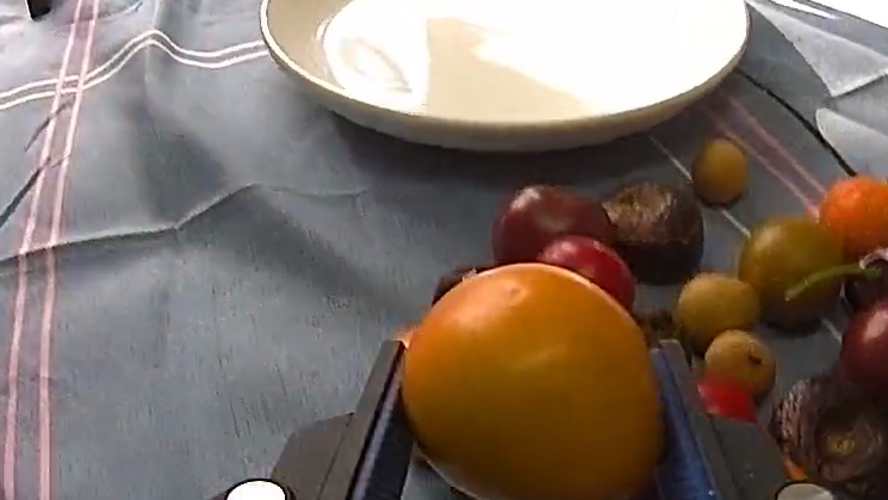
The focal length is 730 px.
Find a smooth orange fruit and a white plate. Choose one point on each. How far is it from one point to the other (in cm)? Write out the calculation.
Smooth orange fruit: at (531, 408), depth ≈ 9.3 cm
White plate: at (502, 24), depth ≈ 40.2 cm
Difference across the image ≈ 11.8 cm
Depth difference = 40.2 - 9.3 = 30.9 cm
Distance = √(difference across the image² + depth difference²) = √(11.8² + 30.9²) = 33.1 cm
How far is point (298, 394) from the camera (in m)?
0.223
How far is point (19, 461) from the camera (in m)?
0.189
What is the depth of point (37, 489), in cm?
18.2
